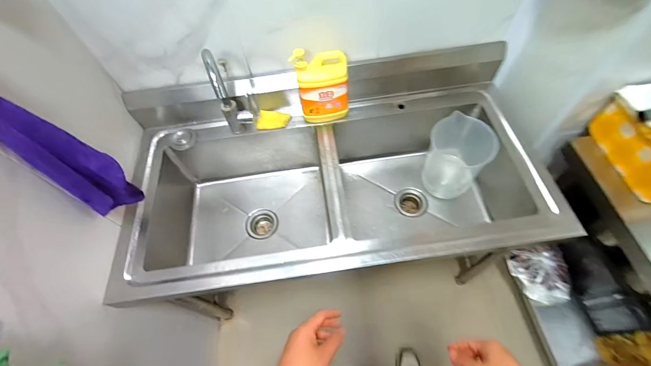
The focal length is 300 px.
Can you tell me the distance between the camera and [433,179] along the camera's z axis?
3.448ft

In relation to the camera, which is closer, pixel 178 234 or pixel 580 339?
pixel 178 234

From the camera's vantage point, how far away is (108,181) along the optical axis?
2.268 ft

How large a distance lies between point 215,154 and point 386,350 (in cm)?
106.4

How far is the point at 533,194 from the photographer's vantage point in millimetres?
821

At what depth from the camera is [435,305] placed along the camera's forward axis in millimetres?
1337

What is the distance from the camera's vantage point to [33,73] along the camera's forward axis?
627mm

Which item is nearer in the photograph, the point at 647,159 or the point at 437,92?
the point at 647,159

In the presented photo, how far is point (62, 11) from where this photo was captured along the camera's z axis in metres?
0.735

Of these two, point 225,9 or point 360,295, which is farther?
point 360,295

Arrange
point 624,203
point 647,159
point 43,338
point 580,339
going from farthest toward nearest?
point 580,339, point 624,203, point 647,159, point 43,338

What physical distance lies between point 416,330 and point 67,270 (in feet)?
4.027

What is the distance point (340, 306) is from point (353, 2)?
1205mm

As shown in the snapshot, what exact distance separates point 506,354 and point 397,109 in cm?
75.5

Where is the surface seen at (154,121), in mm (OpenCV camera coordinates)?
(-590, -212, 1047)

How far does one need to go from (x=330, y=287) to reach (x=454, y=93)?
0.980 m

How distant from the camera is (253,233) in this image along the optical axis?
1.080m

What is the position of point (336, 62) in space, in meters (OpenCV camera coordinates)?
(0.030, -0.328, 0.823)

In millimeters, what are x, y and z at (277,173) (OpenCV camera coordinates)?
(-192, -39, 1215)

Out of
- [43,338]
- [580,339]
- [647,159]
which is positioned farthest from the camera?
[580,339]

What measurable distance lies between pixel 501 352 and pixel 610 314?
961 millimetres

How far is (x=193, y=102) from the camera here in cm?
103.1

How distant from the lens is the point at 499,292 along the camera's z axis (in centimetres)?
136.9
